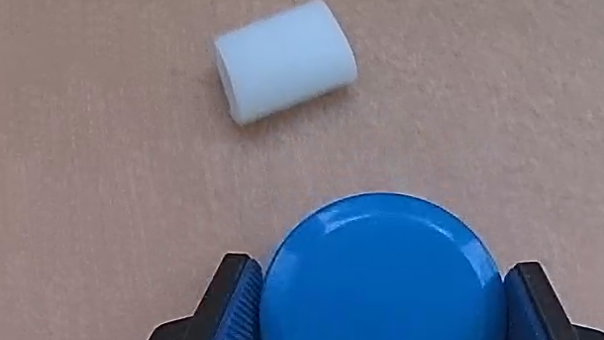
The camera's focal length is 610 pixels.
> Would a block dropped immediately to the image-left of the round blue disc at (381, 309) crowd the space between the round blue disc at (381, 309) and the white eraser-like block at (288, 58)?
Yes.
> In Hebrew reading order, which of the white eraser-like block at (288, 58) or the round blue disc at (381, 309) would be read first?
The round blue disc.
